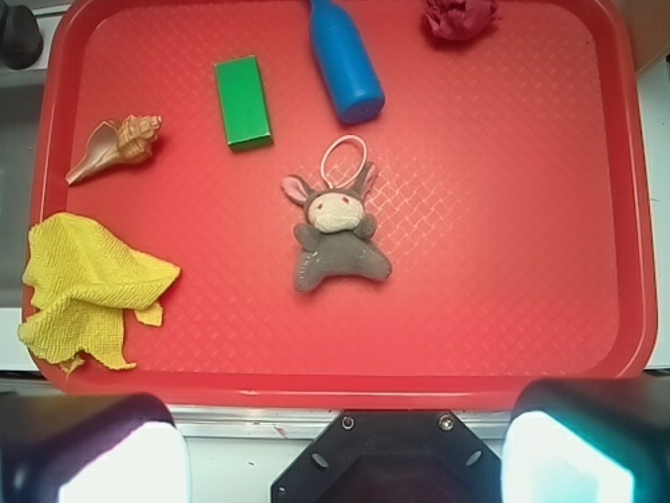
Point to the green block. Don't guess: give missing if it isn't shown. (242, 102)
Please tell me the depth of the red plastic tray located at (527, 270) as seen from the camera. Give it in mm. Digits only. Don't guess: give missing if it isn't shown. 300
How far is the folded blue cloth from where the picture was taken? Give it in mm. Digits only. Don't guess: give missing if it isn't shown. missing
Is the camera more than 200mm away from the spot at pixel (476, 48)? yes
